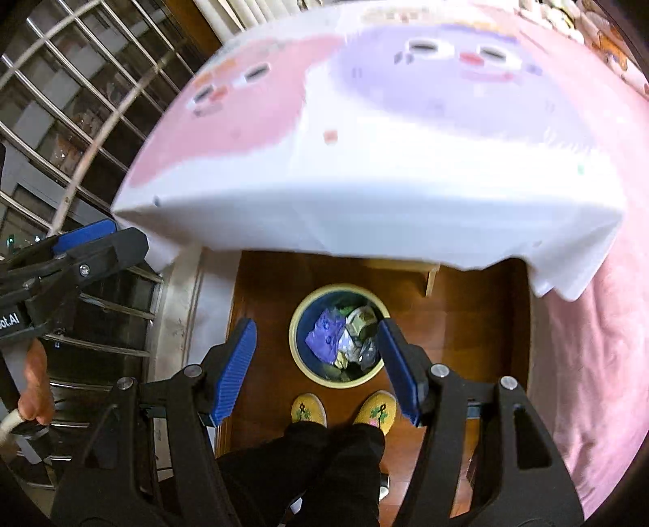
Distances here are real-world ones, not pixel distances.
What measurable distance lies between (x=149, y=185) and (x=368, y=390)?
72.9 cm

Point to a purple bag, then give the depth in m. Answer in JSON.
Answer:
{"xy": [327, 333], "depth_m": 0.640}

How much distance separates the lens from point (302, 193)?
0.625ft

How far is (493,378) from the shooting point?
56.1 cm

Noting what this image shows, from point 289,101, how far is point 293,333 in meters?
0.470

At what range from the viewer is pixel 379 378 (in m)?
0.665

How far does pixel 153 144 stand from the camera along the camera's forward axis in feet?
1.133

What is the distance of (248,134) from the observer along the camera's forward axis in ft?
0.796

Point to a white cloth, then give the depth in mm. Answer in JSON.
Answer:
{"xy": [365, 203], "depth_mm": 179}

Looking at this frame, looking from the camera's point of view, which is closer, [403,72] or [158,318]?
[403,72]

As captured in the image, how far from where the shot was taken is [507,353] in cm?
56.9

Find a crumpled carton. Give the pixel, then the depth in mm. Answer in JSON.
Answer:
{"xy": [361, 318], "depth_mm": 638}

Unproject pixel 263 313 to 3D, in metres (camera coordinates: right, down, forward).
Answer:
(-0.186, 0.191, 0.843)

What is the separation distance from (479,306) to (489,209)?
2.142 feet

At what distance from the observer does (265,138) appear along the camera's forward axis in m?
0.229

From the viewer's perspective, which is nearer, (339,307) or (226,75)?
(226,75)

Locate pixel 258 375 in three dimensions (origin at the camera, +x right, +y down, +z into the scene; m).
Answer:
(-0.201, 0.400, 0.775)

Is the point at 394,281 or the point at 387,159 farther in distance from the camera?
the point at 394,281

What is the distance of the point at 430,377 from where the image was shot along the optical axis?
0.256 ft

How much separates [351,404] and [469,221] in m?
0.682
